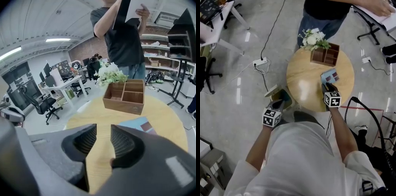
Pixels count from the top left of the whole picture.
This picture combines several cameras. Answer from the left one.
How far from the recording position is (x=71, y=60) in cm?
408.4

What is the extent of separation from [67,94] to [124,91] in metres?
2.190

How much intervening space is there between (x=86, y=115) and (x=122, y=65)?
503 millimetres

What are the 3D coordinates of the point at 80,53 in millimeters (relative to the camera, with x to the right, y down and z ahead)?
(-1313, -3117, 3402)

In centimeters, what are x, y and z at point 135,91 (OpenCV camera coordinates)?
(17.0, -2.7, 23.5)

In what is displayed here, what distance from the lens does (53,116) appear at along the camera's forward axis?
59.05 inches

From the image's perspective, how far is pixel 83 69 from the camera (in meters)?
3.319

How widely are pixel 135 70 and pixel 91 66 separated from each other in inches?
89.83

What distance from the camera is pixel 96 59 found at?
198.1 centimetres

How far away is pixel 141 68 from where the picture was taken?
434 mm

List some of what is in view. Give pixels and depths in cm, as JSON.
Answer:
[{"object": "blue packet", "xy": [142, 124], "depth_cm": 17.5}]

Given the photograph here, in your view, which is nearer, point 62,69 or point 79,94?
point 62,69

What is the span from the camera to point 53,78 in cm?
96.0

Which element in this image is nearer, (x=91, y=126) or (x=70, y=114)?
(x=91, y=126)

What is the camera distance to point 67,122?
0.320 metres

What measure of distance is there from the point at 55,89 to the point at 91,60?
67.12 inches

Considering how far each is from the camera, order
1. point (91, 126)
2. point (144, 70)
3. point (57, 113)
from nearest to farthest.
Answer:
1. point (91, 126)
2. point (144, 70)
3. point (57, 113)

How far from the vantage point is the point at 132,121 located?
20.1cm
